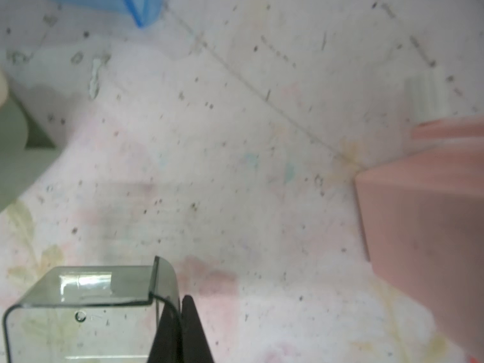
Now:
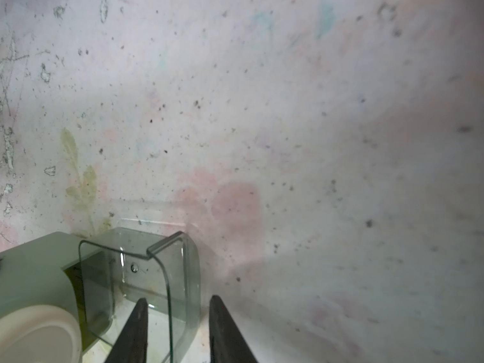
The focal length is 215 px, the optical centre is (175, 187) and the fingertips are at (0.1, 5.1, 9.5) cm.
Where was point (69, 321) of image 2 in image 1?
out of view
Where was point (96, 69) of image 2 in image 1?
[75, 144]
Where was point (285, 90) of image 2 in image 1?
[261, 211]
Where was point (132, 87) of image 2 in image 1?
[125, 175]
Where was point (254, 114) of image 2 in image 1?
[239, 223]
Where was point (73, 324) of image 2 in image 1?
out of view
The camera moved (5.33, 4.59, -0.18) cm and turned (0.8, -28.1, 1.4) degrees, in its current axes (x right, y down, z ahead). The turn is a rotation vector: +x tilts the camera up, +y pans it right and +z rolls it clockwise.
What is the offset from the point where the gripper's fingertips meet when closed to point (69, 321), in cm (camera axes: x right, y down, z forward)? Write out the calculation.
Match in image 1: out of view, so can't triangulate
Depth by eye ≈ 10.1 cm
Right of the camera ≈ -5.0 cm
Down from the camera ≈ 5.9 cm
From the fingertips = (right, down, depth) - fingertips = (-5.0, 5.9, 10.1) - (0.1, 5.1, 9.5) = (-5.1, 0.8, 0.6) cm
Between the fingers? no
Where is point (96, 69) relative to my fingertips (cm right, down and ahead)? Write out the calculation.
Match in image 1: (75, 144)
Lens distortion: small
Corrected for the turn = (75, 144) rotated by (-0.8, 28.1, -1.4) degrees = (186, 152)
Shift in x = 186 - 96 = 90 px
Pixels from centre = 186 - 175 = 11 px
Depth = (focal length · move right - pixels from centre · move ahead) / shift = (215 · 5.33 - 11 · (-0.18)) / 90 = (1145.95 - (-1.98)) / 90 = 1147.93 / 90 = 12.8 cm
Right of the camera ≈ -4.8 cm
Down from the camera ≈ -6.5 cm
From the fingertips = (right, down, depth) - fingertips = (-4.8, -6.5, 12.8) - (0.1, 5.1, 9.5) = (-4.9, -11.6, 3.3) cm
Between the fingers? no
